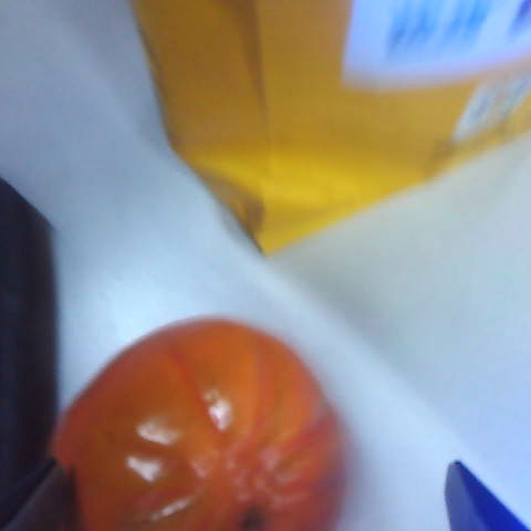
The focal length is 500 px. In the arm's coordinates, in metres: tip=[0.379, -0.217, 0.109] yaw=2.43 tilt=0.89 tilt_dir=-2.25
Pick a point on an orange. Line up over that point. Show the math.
Orange: at (198, 431)
Spot straight below the gripper: (261, 468)
Offset right in the image ≈ -0.014 m
Offset up in the image ≈ 0.007 m
Image right, in the arm's axes = (cos(yaw), sin(yaw)) = (cos(2.43), sin(2.43)) = (-0.757, 0.653)
Image up, in the arm's axes = (-sin(yaw), cos(yaw)) = (-0.653, -0.757)
Move = offset right * image right + offset up * image up = -0.014 * (-0.757, 0.653) + 0.007 * (-0.653, -0.757) = (0.006, -0.014) m
New position = tip + move = (0.379, -0.217) + (0.006, -0.014) = (0.385, -0.231) m
Distance to move = sqrt(0.006^2 + (-0.014)^2) = 0.015 m
Lined up already (within 0.02 m)? 0.015 < 0.02, so yes
